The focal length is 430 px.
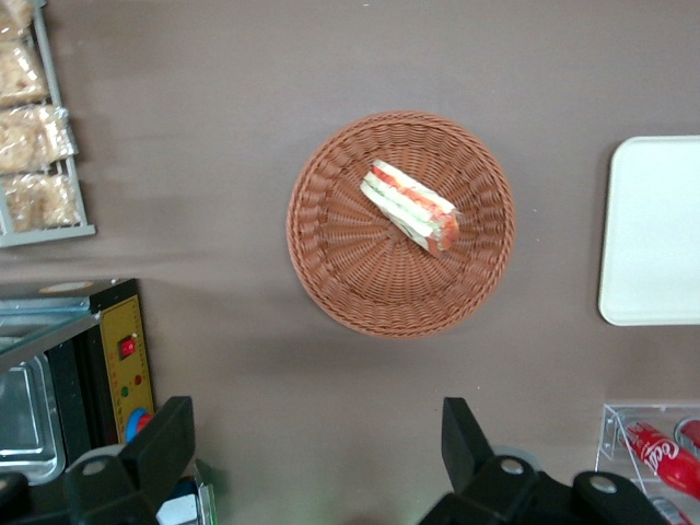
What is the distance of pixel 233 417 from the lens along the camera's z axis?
2.130 ft

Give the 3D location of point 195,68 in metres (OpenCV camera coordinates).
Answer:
(-0.211, -0.268, 0.565)

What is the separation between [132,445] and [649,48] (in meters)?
0.719

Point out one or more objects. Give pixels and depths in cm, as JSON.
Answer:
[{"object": "sandwich", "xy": [411, 205], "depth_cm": 49.0}, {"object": "basket", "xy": [328, 256], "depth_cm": 59.2}, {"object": "tray", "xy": [653, 230], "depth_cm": 59.6}]

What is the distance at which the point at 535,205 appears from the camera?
1.949 ft

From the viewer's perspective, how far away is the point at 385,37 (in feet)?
1.833

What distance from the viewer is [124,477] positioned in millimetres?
102

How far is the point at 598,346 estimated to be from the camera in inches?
24.74

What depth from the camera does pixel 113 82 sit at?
1.864 feet

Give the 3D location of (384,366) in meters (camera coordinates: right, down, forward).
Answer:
(0.047, 0.148, 0.635)

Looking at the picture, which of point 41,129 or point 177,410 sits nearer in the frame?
point 177,410

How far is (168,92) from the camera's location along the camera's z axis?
1.871 feet

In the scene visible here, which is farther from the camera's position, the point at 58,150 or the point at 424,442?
the point at 424,442

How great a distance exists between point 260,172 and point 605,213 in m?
0.488

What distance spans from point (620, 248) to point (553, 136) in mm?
187

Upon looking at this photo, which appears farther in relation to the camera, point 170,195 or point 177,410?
point 170,195

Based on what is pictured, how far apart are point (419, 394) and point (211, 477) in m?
0.353

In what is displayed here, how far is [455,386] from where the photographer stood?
640mm
